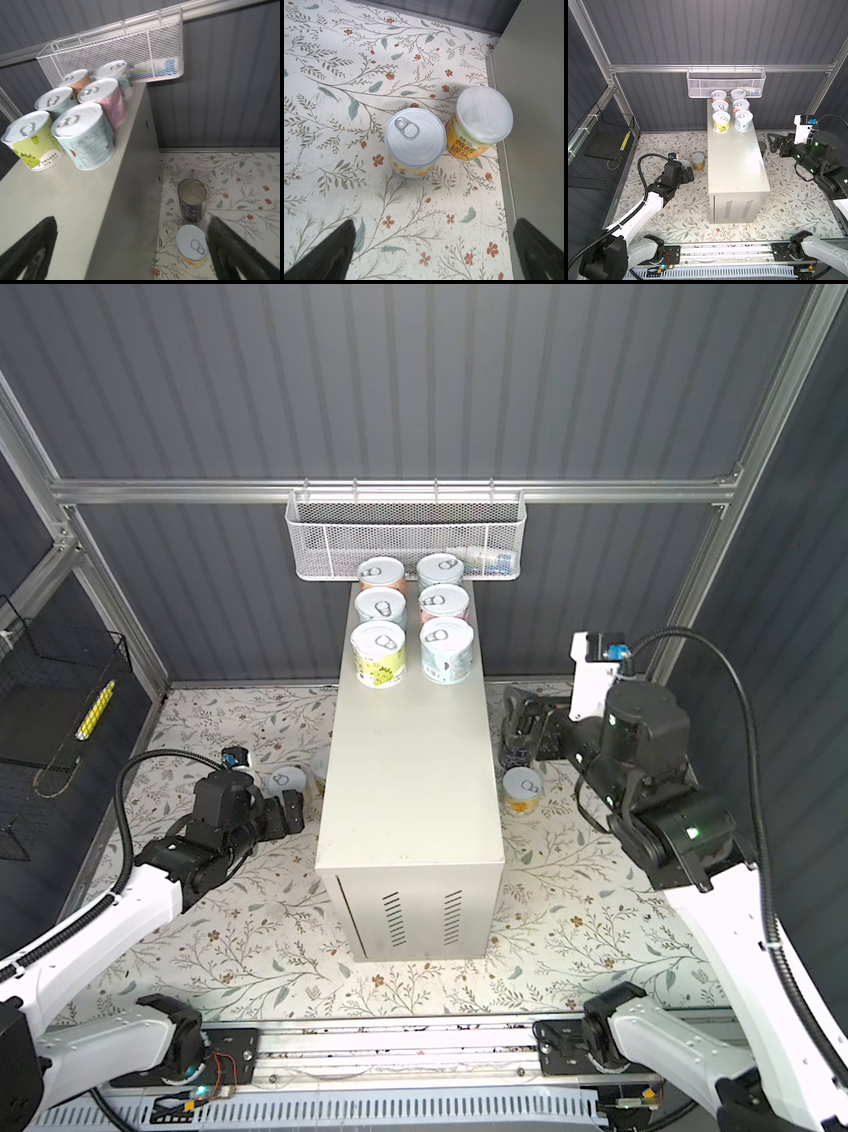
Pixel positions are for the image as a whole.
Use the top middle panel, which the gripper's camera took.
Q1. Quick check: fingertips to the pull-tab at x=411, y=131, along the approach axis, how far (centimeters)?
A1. about 12.1 cm

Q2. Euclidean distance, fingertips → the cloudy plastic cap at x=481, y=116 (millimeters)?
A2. about 142 mm

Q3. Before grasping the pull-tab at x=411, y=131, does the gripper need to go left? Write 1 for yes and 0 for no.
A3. 1

